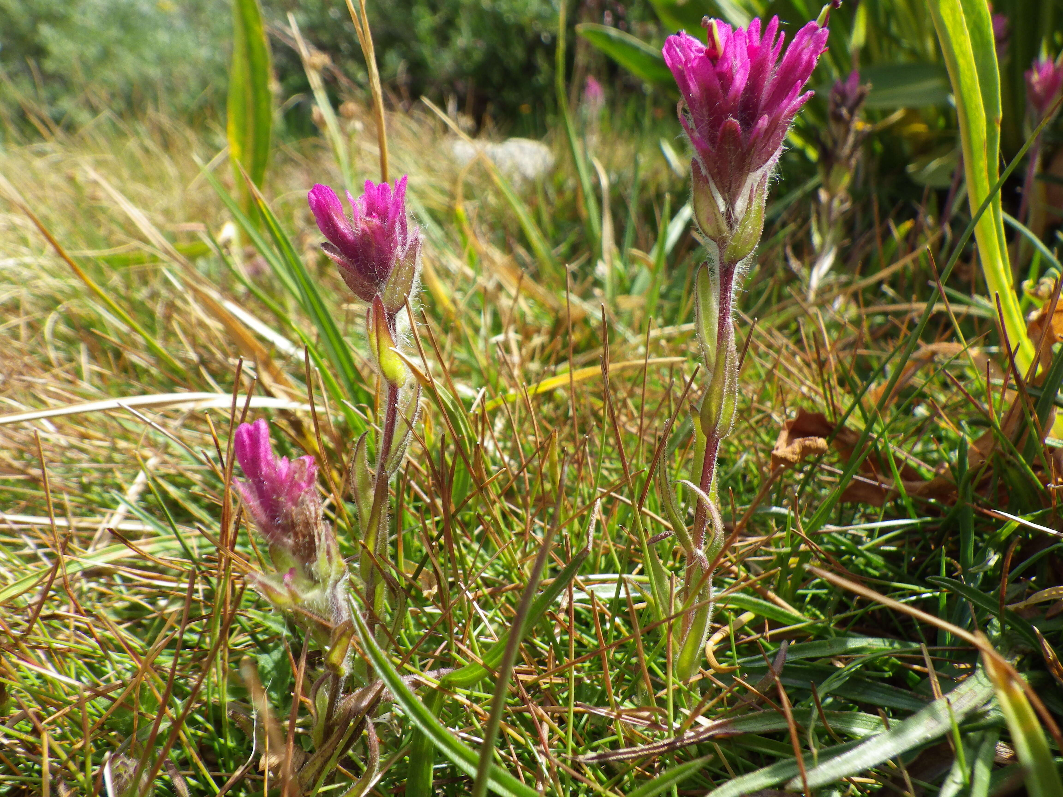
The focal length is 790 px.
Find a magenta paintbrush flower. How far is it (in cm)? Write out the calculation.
Position in the image: (738, 111)
Edges: (712, 238), (757, 19)
Size in pixels = sqrt((757 - 712)^2 + (238 - 19)^2) = 224 px
Actual size: about 4.1 cm
Depth = focal length * actual size / size in pixels = 790 * 4.1 / 224 = 14.5 cm
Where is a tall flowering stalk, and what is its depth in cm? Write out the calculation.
Position in the image: (729, 227)
Edges: (687, 674), (756, 20)
Size in pixels = sqrt((756 - 687)^2 + (674 - 20)^2) = 658 px
Actual size: about 12.3 cm
Depth = focal length * actual size / size in pixels = 790 * 12.3 / 658 = 14.8 cm
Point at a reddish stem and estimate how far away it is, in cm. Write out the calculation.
Position in the image: (719, 364)
Edges: (700, 549), (729, 265)
Size in pixels = sqrt((729 - 700)^2 + (549 - 265)^2) = 285 px
Actual size: about 5.6 cm
Depth = focal length * actual size / size in pixels = 790 * 5.6 / 285 = 15.5 cm
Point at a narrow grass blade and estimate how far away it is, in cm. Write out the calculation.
Position in the image: (904, 734)
Edges: (789, 787), (991, 685)
Size in pixels = sqrt((991 - 789)^2 + (787 - 685)^2) = 226 px
Actual size: about 4.2 cm
Depth = focal length * actual size / size in pixels = 790 * 4.2 / 226 = 14.7 cm
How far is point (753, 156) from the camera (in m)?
0.145
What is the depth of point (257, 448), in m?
0.147
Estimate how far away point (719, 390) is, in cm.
15.4
